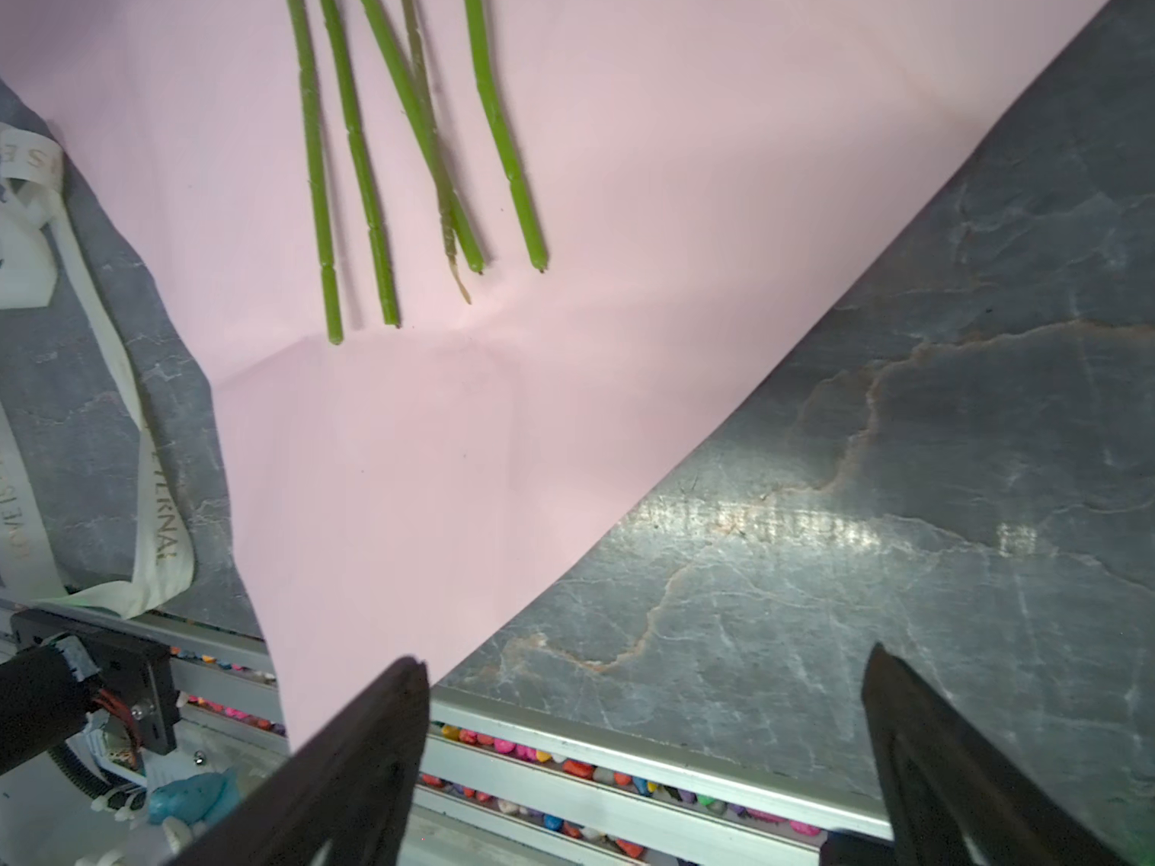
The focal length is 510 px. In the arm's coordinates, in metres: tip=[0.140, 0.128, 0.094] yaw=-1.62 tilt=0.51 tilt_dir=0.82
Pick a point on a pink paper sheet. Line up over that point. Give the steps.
Pink paper sheet: pixel (747, 102)
Going straight down, the gripper lands at: (737, 518)
Gap right in the image ≈ 0.000 m
Gap up in the image ≈ 0.120 m
Image right, in the arm's axes = (cos(yaw), sin(yaw)) = (cos(-1.62), sin(-1.62)) = (-0.049, -0.999)
Image up, in the arm's axes = (-sin(yaw), cos(yaw)) = (0.999, -0.049)
Move = gap right · image right + gap up · image up = 0.000 · (-0.049, -0.999) + 0.120 · (0.999, -0.049) = (0.120, -0.006) m
Target = tip + move = (0.140, 0.128) + (0.120, -0.006) = (0.260, 0.122) m
Distance to move = √(0.120² + (-0.006)²) = 0.120 m
Lined up before moving (within 0.02 m)? 0.120 ≥ 0.02, so no
